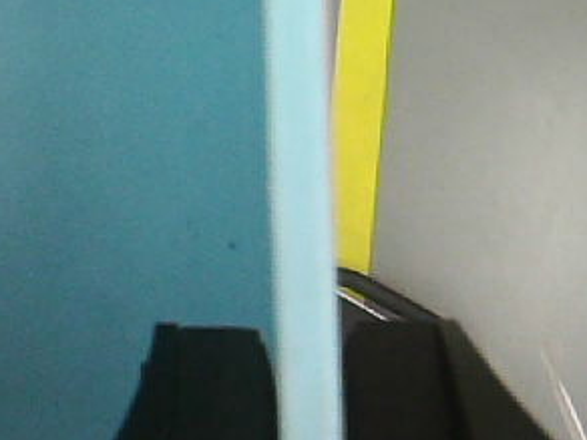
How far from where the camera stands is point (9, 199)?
0.181 meters

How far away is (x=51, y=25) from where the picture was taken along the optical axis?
0.590 feet

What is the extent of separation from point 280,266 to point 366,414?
0.017m

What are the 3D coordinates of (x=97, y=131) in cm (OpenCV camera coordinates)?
(-3.6, -1.6, 18.1)

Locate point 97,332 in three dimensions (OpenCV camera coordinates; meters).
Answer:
(-0.036, 0.020, 0.185)

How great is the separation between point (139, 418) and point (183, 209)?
92 mm

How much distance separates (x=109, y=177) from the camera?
0.596ft

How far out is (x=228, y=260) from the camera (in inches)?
7.34

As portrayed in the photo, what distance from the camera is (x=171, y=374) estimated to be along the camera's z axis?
102 mm

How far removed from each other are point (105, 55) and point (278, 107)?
0.088 meters

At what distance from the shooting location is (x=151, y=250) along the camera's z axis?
0.185 m

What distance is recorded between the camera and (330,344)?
0.096m

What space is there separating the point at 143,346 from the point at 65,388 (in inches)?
0.62

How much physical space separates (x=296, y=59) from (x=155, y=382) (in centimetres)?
3.5

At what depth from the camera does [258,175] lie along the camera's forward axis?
188mm

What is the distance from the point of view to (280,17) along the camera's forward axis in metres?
0.100

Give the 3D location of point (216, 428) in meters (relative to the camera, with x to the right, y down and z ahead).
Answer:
(-0.007, 0.019, 0.094)

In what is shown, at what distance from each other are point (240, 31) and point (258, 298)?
5.2 centimetres
